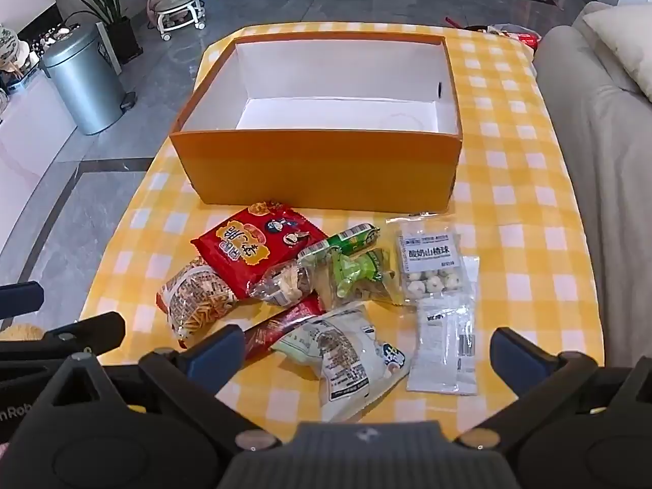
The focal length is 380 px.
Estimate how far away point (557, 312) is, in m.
0.356
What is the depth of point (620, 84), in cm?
63.9
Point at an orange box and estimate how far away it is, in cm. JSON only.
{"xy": [378, 97], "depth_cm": 53.6}
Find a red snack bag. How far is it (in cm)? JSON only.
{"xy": [265, 235], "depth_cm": 38.0}
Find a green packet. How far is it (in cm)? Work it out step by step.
Pixel: (358, 237)
Edge pixels: (301, 262), (379, 229)
Size in the image = √((379 − 301)² + (262 − 229)²) = 85 px
Actual size ≈ 8.7 cm
Distance = focal length × actual size ÷ size in the image = 380 × 8.7 ÷ 85 = 38.9 cm
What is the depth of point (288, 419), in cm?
30.3
